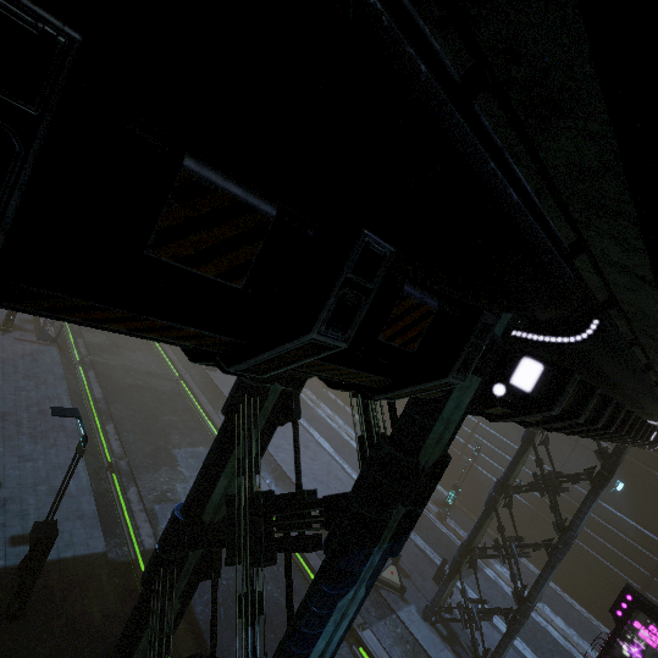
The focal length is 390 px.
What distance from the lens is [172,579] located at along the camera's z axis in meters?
6.12

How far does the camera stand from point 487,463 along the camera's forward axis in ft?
94.9

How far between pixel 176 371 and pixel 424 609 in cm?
2207

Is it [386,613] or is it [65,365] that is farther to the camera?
[65,365]

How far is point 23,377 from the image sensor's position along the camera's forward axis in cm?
1889

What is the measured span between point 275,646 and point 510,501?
10.3 m

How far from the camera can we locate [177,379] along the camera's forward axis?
2898 cm

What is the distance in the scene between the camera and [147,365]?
29091mm

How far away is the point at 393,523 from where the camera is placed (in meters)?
4.29

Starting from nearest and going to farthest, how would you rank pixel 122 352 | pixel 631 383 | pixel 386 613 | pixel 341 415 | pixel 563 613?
1. pixel 631 383
2. pixel 386 613
3. pixel 563 613
4. pixel 122 352
5. pixel 341 415

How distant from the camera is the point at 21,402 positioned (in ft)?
56.4

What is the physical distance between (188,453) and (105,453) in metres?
4.37

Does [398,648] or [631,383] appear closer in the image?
[631,383]

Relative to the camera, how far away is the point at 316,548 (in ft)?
17.3

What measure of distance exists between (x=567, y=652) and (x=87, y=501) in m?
22.3

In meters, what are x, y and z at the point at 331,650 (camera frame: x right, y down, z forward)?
(0.03, 3.63, 4.56)

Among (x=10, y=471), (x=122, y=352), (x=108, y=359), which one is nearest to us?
(x=10, y=471)

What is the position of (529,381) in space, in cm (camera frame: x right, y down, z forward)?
(217, 56, 425)

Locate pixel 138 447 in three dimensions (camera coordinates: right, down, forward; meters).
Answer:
(-9.59, 5.93, 19.90)

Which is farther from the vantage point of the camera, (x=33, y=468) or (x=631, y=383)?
(x=33, y=468)

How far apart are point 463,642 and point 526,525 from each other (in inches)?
506

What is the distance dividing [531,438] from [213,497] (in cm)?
1339

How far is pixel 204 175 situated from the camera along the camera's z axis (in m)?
1.31
